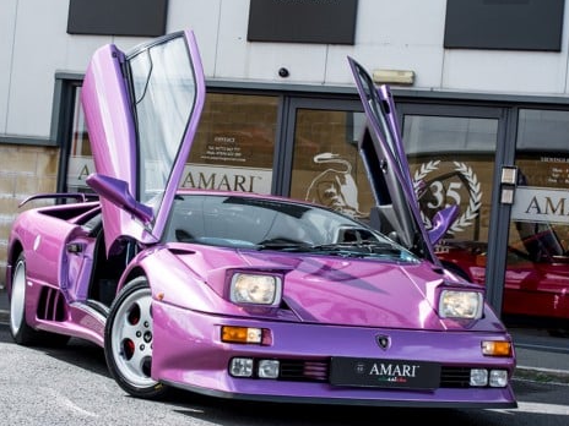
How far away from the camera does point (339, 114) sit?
40.3 feet

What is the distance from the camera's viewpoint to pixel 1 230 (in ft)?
43.8

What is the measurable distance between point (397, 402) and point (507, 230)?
6.61 meters

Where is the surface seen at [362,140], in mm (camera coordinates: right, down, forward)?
(522, -489, 7274)

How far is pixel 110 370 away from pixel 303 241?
1.34 metres

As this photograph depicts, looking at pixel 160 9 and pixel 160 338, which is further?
pixel 160 9

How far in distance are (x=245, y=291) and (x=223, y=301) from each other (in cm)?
12

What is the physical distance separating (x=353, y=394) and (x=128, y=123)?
2.44 metres

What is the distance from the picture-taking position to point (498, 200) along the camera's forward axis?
11590 millimetres

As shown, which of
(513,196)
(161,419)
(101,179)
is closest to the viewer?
(161,419)

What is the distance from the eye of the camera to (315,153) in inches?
487

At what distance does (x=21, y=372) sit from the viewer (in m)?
6.43

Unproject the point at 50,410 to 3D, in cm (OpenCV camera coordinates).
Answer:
(-111, 94, 516)

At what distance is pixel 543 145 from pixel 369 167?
15.6 feet

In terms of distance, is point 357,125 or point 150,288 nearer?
point 150,288

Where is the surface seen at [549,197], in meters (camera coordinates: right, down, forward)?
(2.81, -0.16, 11.43)

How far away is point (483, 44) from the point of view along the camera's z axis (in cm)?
1160

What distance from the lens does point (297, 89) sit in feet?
40.2

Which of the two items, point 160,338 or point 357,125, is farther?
point 357,125

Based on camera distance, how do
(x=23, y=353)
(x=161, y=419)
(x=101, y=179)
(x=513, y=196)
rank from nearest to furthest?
(x=161, y=419), (x=101, y=179), (x=23, y=353), (x=513, y=196)

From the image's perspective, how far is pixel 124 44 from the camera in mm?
12951

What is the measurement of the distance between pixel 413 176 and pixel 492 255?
1229 millimetres

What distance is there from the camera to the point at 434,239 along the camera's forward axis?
6959 mm
